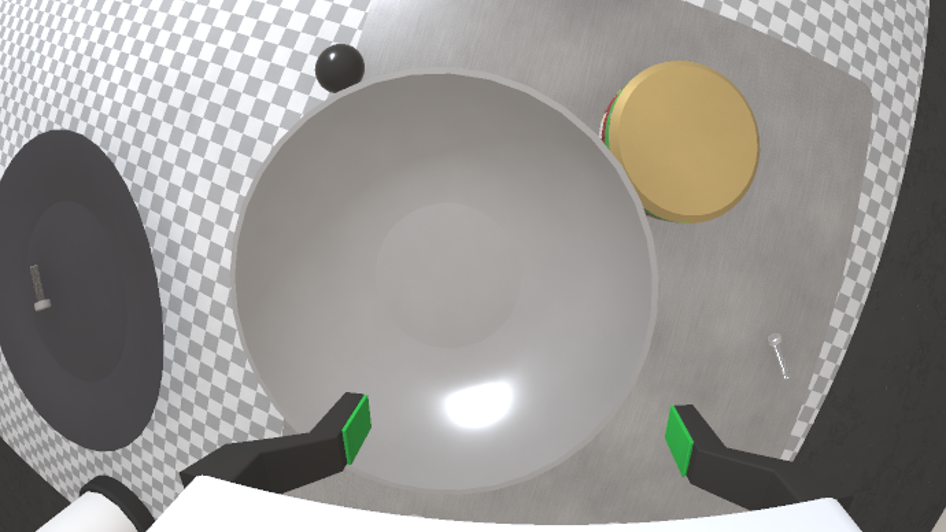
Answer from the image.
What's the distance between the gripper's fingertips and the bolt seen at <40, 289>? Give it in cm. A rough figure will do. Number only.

39

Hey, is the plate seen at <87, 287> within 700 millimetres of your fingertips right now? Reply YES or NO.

YES

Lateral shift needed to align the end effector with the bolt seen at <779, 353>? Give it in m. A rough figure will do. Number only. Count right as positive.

0.16

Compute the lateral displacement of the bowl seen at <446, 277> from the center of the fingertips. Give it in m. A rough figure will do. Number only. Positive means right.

-0.04

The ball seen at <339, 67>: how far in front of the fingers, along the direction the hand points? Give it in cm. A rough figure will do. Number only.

12

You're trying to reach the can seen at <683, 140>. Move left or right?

right

